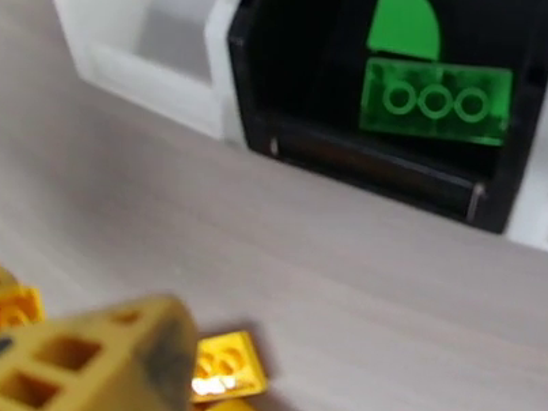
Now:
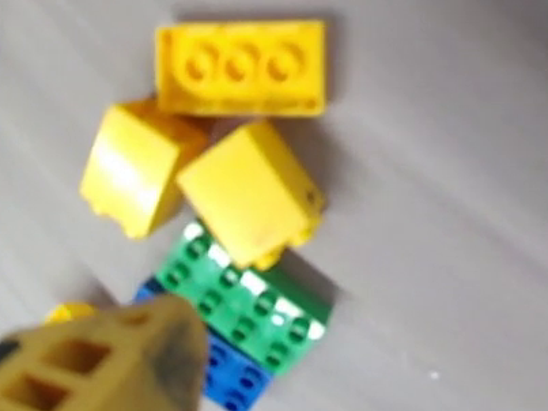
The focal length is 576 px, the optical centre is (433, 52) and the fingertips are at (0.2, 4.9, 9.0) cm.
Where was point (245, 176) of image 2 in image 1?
out of view
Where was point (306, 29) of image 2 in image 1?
[235, 338]
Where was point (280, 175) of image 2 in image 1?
out of view
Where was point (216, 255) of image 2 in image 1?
out of view
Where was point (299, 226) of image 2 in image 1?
out of view
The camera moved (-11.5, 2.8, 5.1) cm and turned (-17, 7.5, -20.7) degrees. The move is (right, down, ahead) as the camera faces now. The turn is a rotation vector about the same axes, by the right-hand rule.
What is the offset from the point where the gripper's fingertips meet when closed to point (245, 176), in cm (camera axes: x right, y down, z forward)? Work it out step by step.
In image 1: out of view, so can't triangulate
Depth ~ 17.6 cm
Right of the camera ~ -6.1 cm
Down from the camera ~ 4.0 cm
Offset = (right, down, depth) - fingertips = (-6.1, 4.0, 17.6) - (0.2, 4.9, 9.0) = (-6.3, -0.9, 8.6) cm
Is that point where the fingertips would close? no
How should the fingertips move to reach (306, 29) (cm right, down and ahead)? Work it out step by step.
In image 1: (235, 338)
Lens distortion: too large to triangulate
Depth ~ 20.0 cm
Right of the camera = (x - centre x) * depth / focal length = (306 - 433) * 20.0 / 576 = -4.4 cm
Down from the camera = (y - centre y) * depth / focal length = (29 - 52) * 20.0 / 576 = -0.8 cm
Offset = (right, down, depth) - fingertips = (-4.4, -0.8, 20.0) - (0.2, 4.9, 9.0) = (-4.6, -5.7, 11.0) cm
Is that point where the fingertips would close? no
